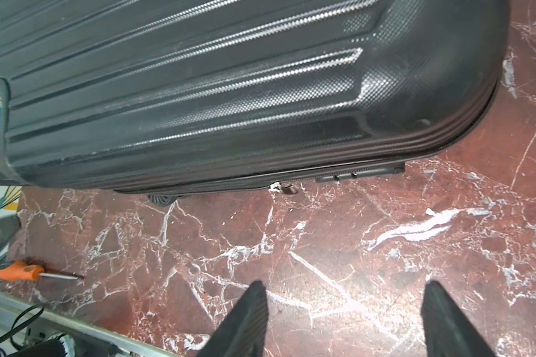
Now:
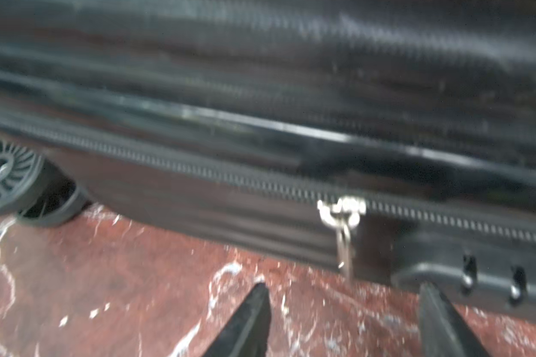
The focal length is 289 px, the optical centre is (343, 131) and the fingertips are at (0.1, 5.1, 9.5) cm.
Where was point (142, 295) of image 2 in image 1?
[245, 204]
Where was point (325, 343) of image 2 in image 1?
[324, 195]
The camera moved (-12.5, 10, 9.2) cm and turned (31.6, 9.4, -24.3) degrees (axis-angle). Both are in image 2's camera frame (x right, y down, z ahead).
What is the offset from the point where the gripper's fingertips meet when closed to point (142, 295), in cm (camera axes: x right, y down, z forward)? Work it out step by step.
Same point in image 1: (245, 204)
Lens distortion: small, but non-square pixels can throw off triangulation
Estimated depth: about 17.4 cm
Right of the camera: about -12.1 cm
Down from the camera: about 9.2 cm
Offset = (right, down, depth) - fingertips = (-12.1, 9.2, 17.4) - (0.1, 5.1, 9.5) = (-12.2, 4.1, 7.9) cm
Is that point where the fingertips would close? no
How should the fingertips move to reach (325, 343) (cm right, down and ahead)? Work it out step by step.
Same point in image 1: (324, 195)
Lens distortion: small
Without the rotation = (324, 195) rotated by (-31.6, -9.4, 24.3) degrees = (183, 378)
Parallax in x = 183 - 325 = -142 px
Pixels from centre = 183 - 343 = -160 px
Depth = (focal length * move right - pixels from centre * move ahead) / parallax = (289 * (-12.5) - (-160) * 9.2) / (-142) = (-3612.5 - (-1472)) / (-142) = -2140.5 / (-142) = 15.1 cm
Right of the camera: about -0.9 cm
Down from the camera: about 10.3 cm
Offset = (right, down, depth) - fingertips = (-0.9, 10.3, 15.1) - (0.1, 5.1, 9.5) = (-1.0, 5.2, 5.6) cm
Is that point where the fingertips would close? no
